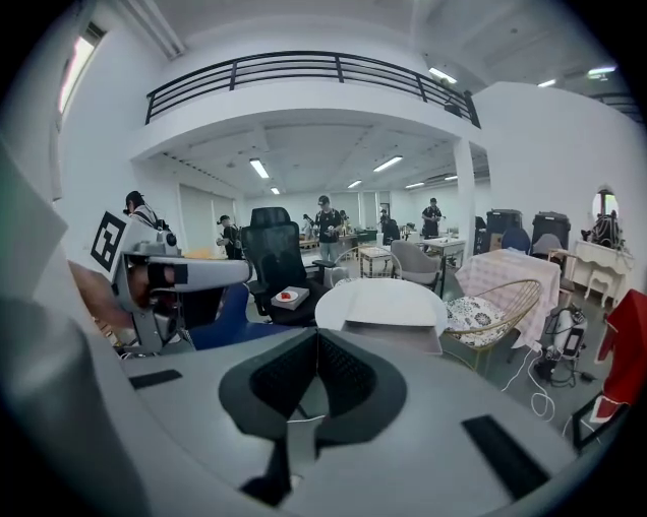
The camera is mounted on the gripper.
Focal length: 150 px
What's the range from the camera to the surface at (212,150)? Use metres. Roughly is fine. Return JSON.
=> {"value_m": 2.2}
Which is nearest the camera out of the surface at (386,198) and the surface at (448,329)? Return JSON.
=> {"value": "surface at (448,329)"}
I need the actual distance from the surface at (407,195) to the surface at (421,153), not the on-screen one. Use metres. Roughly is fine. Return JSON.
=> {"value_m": 2.7}
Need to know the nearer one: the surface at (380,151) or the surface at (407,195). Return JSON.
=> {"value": "surface at (380,151)"}
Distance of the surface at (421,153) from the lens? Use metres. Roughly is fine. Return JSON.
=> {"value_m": 3.2}
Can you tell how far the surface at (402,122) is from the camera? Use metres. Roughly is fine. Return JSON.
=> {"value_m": 1.6}
